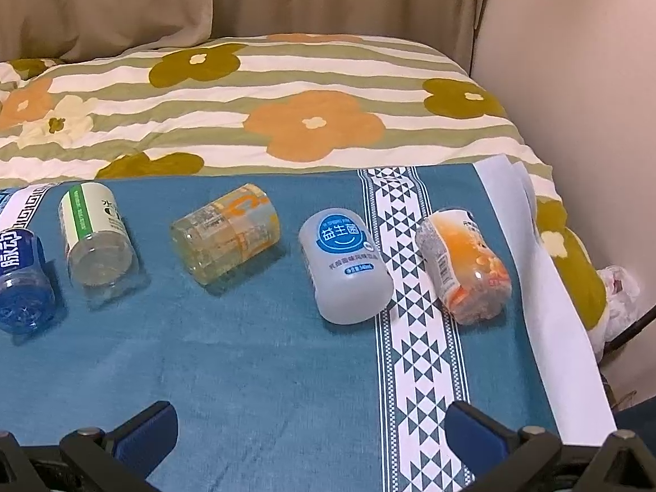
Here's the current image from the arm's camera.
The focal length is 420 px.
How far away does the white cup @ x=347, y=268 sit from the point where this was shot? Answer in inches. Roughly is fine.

12 inches

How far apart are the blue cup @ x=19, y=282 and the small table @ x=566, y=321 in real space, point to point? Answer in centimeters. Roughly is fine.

44 centimeters

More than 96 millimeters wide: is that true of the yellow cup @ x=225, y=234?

no

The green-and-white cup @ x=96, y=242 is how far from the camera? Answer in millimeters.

320 millimeters

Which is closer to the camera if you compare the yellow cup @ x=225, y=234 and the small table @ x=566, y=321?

the small table

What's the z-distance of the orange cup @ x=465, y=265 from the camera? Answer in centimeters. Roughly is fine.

30 centimeters

